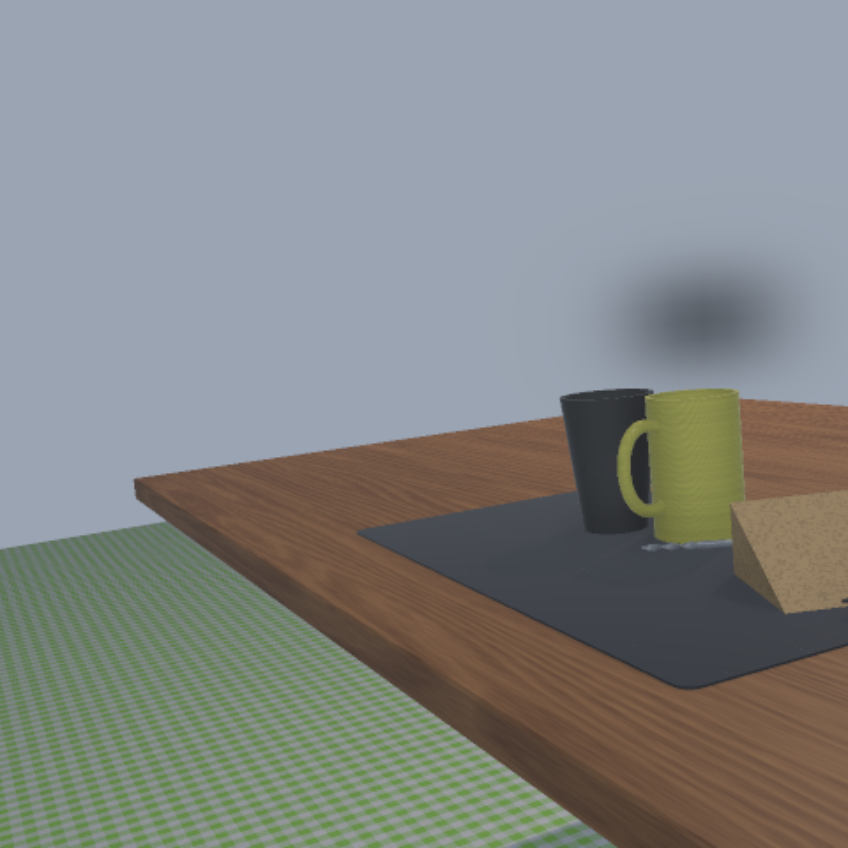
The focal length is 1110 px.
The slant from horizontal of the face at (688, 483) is 90 degrees.
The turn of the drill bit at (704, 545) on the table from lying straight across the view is 12 degrees.
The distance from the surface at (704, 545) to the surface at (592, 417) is 13 cm.
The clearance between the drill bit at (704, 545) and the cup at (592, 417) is 6 cm.
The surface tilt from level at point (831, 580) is 27 degrees.
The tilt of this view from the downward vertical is 84 degrees.
